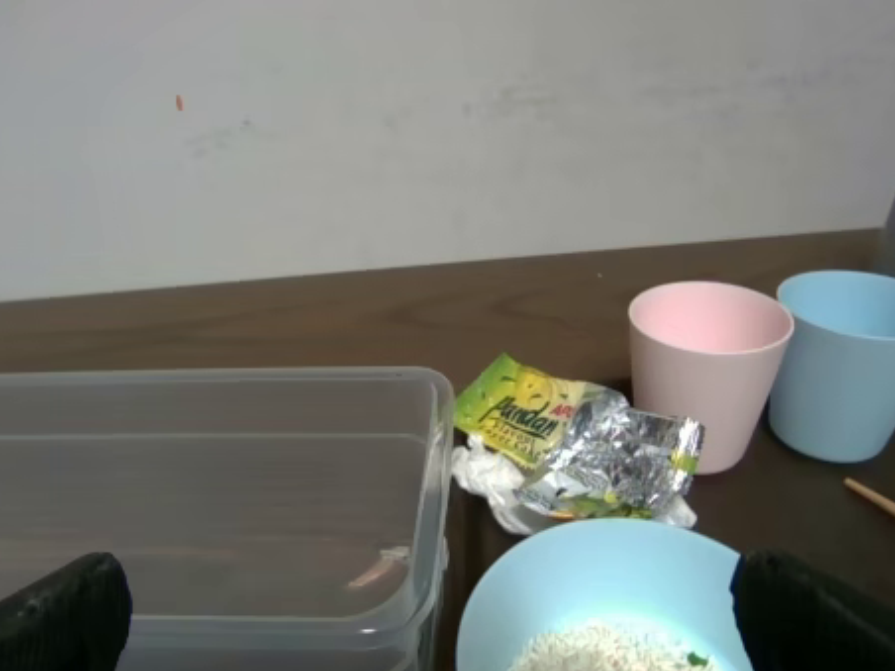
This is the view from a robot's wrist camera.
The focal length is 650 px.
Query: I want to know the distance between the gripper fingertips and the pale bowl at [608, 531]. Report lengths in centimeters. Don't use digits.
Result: seventeen centimetres
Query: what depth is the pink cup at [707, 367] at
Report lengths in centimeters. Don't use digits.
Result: twenty-nine centimetres
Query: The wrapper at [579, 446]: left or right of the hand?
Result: right
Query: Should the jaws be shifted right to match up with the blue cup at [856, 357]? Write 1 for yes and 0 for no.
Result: 1
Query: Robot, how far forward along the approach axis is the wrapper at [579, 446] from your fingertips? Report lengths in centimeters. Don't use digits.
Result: eighteen centimetres
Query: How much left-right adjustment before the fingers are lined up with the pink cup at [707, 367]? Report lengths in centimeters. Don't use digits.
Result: twelve centimetres right
